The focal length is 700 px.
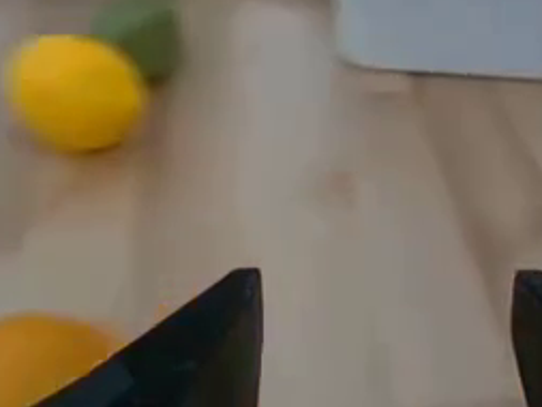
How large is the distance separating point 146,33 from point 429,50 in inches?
5.91

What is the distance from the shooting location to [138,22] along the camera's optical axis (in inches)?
14.15

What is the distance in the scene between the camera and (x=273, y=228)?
0.29 meters

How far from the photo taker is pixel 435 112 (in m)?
0.35

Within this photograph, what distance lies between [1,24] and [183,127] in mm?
162

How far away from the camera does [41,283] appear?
273 millimetres

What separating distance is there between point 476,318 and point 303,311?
65mm

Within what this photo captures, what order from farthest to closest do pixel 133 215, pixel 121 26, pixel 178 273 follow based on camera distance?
1. pixel 121 26
2. pixel 133 215
3. pixel 178 273

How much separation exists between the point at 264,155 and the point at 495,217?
0.362 feet

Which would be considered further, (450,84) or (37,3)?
(37,3)

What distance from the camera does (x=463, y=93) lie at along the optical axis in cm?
36.9

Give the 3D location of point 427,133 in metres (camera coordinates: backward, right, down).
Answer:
(-0.342, 0.079, -0.035)

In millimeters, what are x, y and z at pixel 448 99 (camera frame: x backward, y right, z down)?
(-363, 95, -56)

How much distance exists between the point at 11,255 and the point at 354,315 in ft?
0.45

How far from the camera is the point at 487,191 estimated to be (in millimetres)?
307

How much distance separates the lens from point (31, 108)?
0.32 m

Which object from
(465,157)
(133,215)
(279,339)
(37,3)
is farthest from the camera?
(37,3)

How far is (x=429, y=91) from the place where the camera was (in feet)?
1.22

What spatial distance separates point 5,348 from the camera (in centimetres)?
18.8

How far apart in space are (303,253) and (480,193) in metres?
0.09

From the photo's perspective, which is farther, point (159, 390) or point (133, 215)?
point (133, 215)

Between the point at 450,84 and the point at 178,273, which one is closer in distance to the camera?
the point at 178,273

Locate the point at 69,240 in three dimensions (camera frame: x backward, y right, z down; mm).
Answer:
(-291, -81, 15)
